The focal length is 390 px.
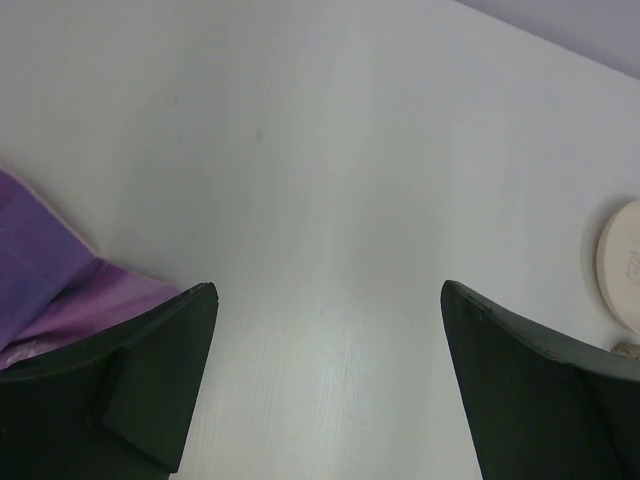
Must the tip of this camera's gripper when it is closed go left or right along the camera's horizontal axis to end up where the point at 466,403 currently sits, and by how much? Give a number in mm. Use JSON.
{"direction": "right", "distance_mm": 43}

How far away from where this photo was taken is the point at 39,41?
0.355 m

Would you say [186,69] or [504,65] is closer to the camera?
[186,69]

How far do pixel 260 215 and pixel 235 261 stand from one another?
5.3cm

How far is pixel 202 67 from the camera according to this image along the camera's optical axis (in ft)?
1.311

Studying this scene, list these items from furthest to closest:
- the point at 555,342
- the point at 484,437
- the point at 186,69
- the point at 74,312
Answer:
the point at 186,69 → the point at 74,312 → the point at 484,437 → the point at 555,342

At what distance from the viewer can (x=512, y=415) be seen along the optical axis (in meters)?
0.090

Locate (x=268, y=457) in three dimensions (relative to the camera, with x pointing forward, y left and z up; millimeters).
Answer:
(381, 56, -213)

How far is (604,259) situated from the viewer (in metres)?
0.546

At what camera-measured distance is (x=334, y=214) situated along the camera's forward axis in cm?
42.9

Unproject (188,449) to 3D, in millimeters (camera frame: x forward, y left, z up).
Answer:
(359, 127, -194)

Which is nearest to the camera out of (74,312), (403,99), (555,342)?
(555,342)

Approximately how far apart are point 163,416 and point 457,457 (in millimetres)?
446

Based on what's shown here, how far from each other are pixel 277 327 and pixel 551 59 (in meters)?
0.541

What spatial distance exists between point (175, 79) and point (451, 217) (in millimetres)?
344

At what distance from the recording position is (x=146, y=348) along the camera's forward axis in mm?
93

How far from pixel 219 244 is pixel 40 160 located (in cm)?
17.3

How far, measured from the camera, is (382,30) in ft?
1.553

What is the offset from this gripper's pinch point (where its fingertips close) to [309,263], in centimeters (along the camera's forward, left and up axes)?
(26.5, 1.8, -0.5)

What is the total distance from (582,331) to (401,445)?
0.304 metres

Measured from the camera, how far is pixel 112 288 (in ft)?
1.094

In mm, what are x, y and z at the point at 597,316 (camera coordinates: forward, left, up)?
(541, -382, -106)

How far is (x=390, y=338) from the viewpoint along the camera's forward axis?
1.421ft

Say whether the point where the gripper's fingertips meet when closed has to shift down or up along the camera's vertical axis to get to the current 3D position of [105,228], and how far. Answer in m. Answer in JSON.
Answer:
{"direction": "up", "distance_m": 0.030}

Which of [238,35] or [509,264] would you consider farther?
[509,264]

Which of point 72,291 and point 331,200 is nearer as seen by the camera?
point 72,291

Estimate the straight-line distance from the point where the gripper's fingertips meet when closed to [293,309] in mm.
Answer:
262
